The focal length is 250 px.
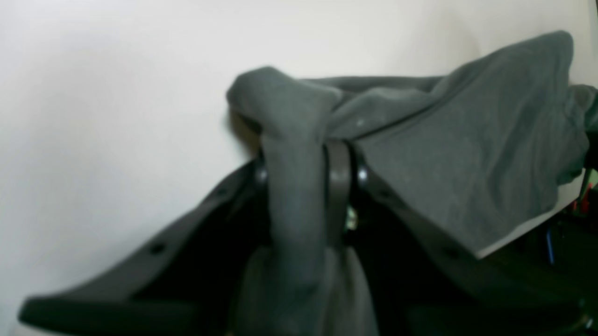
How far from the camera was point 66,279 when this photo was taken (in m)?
0.101

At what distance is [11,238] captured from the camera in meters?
0.091

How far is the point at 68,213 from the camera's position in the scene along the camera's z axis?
3.84 inches

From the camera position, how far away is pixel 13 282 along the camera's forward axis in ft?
0.305

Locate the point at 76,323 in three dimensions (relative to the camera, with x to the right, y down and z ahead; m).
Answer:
(-0.038, 0.025, 0.041)

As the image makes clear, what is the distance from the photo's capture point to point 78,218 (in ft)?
0.326

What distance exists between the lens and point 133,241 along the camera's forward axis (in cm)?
11.0

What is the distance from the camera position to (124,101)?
3.87 inches

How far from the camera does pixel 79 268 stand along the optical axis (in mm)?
103

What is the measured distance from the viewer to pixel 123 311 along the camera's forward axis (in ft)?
0.140
